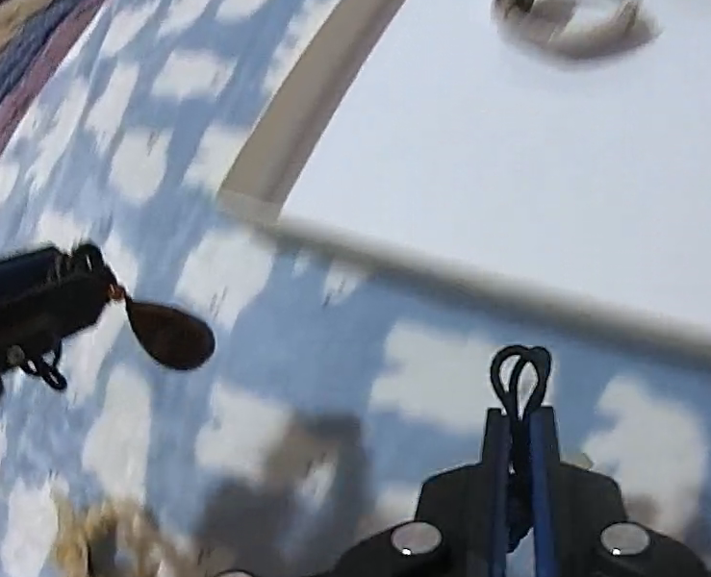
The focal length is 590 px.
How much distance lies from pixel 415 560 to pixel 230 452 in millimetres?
208

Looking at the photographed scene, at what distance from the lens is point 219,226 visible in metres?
0.32

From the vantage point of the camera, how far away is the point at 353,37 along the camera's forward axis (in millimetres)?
334

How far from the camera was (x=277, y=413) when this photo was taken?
26.3 cm

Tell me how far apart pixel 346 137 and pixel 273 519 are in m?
0.20

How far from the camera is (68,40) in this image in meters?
0.96

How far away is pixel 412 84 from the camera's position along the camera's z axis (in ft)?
1.02

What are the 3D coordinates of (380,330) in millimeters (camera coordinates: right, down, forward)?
(11, 18, 261)

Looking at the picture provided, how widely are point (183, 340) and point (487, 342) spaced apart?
122 mm

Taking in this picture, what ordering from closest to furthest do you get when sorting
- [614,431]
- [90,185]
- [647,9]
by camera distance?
[614,431] < [647,9] < [90,185]

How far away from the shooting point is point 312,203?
30.2 cm

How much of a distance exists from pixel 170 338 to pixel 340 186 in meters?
0.14

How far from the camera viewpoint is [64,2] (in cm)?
106.1

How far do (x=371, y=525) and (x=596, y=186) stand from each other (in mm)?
179

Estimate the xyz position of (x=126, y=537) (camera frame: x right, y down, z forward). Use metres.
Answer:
(-0.113, 0.112, 0.245)

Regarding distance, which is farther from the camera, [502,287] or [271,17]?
[271,17]

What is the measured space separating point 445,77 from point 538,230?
4.29 inches

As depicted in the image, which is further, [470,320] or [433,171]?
[433,171]

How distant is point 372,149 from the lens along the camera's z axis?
0.989 ft

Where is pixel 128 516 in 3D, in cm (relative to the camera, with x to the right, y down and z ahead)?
(-11.7, 10.9, 26.1)

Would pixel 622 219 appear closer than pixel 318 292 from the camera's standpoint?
Yes

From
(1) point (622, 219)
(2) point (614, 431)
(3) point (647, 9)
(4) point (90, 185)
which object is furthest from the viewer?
(4) point (90, 185)

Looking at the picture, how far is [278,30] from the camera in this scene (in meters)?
0.37
